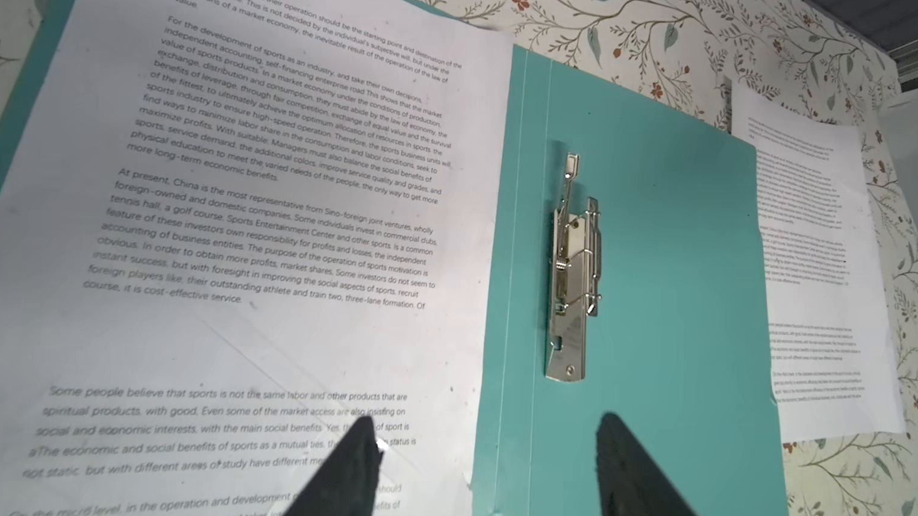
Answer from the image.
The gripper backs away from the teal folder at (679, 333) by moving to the left.
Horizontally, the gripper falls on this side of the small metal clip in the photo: left
